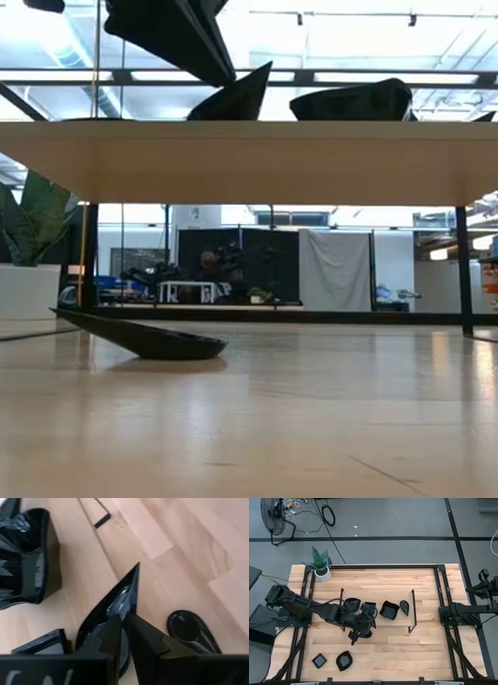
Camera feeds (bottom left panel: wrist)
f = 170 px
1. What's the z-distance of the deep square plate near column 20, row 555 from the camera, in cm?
19.3 centimeters
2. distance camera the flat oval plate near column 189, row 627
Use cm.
23.7 centimeters
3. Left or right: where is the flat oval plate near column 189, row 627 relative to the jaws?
right
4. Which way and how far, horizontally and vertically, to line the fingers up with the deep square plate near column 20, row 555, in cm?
left by 11.4 centimeters; up by 3.0 centimeters
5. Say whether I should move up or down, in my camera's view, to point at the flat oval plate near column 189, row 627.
down
